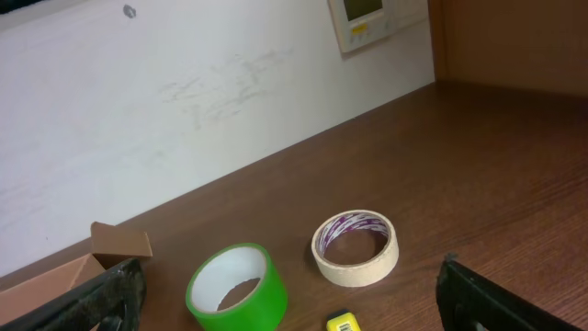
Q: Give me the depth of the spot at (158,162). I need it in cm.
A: Around 58.7cm.
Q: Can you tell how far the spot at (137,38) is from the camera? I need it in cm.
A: Around 50.4cm.
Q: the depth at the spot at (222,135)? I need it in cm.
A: Around 60.8cm.
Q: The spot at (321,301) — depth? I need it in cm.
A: Around 29.3cm.
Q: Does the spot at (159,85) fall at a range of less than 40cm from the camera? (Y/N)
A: N.
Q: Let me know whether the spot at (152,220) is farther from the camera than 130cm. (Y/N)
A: N.
